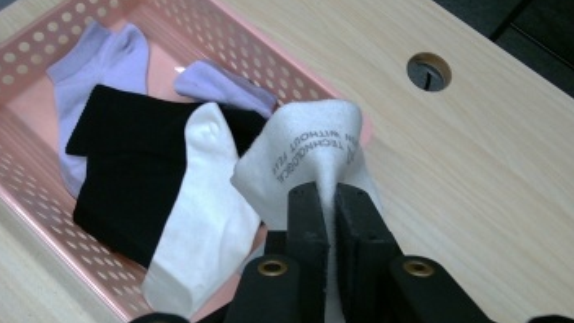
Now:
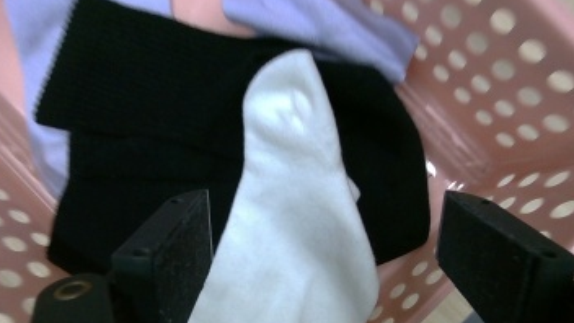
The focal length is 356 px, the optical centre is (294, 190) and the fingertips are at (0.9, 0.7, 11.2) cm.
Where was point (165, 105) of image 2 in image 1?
[142, 136]
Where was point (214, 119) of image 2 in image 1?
[169, 140]
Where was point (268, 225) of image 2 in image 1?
[200, 197]
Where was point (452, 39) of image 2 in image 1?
[289, 94]
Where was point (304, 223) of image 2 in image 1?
[220, 193]
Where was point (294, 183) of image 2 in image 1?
[214, 171]
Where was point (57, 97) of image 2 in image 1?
[80, 138]
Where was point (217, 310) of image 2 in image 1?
[172, 247]
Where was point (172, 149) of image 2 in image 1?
[146, 157]
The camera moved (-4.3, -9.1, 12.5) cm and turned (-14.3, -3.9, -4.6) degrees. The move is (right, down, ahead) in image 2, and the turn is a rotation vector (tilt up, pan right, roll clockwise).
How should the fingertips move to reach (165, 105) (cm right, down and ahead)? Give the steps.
Same point in image 1: (142, 136)
Lens distortion: small
Without the rotation = (142, 136) rotated by (14.3, 3.9, 4.6) degrees = (168, 30)
Disparity in y = 30 - 105 = -75 px
Pixels from centre = 30 - 190 = -160 px
Depth = (focal length * move down - pixels from centre * move ahead) / disparity = (356 * (-9.1) - (-160) * 12.5) / (-75) = (-3239.6 - (-2000)) / (-75) = -1239.6 / (-75) = 16.5 cm
Right of the camera = (x - centre x) * depth / focal length = (165 - 294) * 16.5 / 356 = -6.0 cm
Down from the camera = (y - centre y) * depth / focal length = (105 - 190) * 16.5 / 356 = -3.9 cm
Offset = (right, down, depth) - fingertips = (-6.0, -3.9, 16.5) - (0.9, 0.7, 11.2) = (-6.9, -4.6, 5.3) cm
Between the fingers? no
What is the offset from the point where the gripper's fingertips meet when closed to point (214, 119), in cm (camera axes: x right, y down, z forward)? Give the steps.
Same point in image 1: (169, 140)
Lens distortion: small
Without the rotation = (169, 140) rotated by (14.3, 3.9, 4.6) degrees = (196, 37)
Disparity in y = 37 - 119 = -82 px
Pixels from centre = 37 - 190 = -153 px
Depth = (focal length * move down - pixels from centre * move ahead) / disparity = (356 * (-9.1) - (-153) * 12.5) / (-82) = (-3239.6 - (-1912.5)) / (-82) = -1327.1 / (-82) = 16.2 cm
Right of the camera = (x - centre x) * depth / focal length = (214 - 294) * 16.2 / 356 = -3.6 cm
Down from the camera = (y - centre y) * depth / focal length = (119 - 190) * 16.2 / 356 = -3.2 cm
Offset = (right, down, depth) - fingertips = (-3.6, -3.2, 16.2) - (0.9, 0.7, 11.2) = (-4.5, -3.9, 5.0) cm
Between the fingers? no
